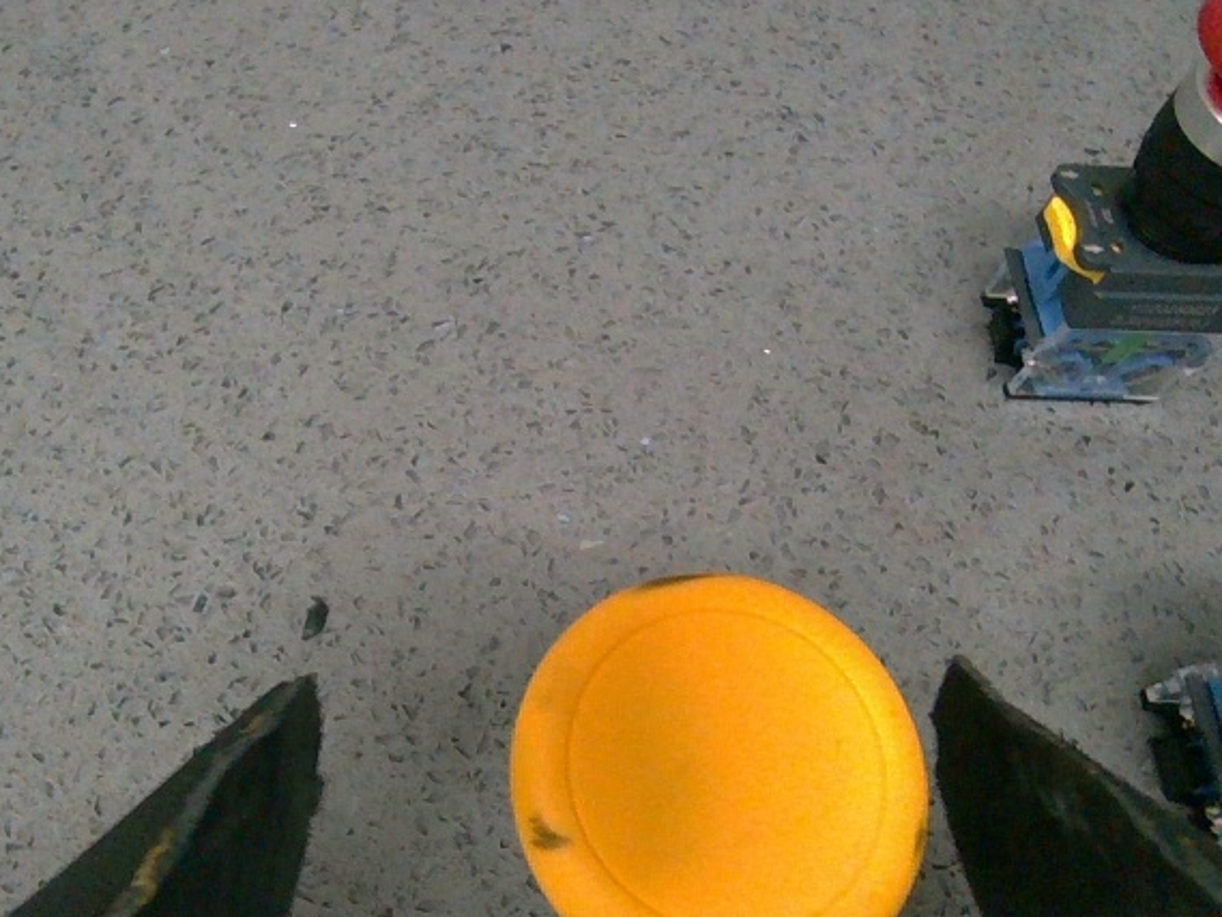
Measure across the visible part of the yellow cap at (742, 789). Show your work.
True size ≈ 3.8 cm
Edges: (510, 789), (928, 789)
Size in pixels = 928 − 510 = 418 px
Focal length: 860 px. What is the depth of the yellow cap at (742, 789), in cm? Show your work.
Depth = focal length × true size / size in pixels = 860 × 3.8 / 418 = 7.8 cm
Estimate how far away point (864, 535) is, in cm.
16.9
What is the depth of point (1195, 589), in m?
0.164
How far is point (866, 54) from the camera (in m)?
0.238
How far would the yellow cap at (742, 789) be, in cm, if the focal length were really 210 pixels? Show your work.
Depth = focal length × true size / size in pixels = 210 × 3.8 / 418 = 1.9 cm
